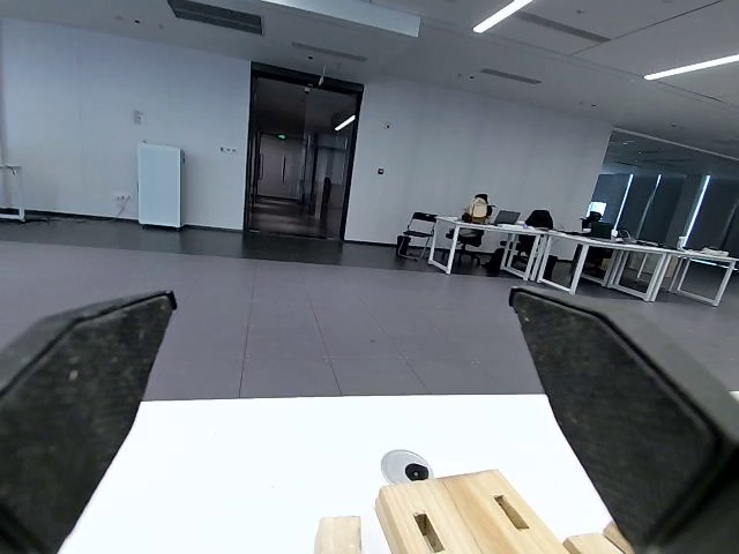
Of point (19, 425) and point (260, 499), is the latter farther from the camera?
Yes.
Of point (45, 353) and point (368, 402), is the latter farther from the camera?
Yes.
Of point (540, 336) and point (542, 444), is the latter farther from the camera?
Yes.
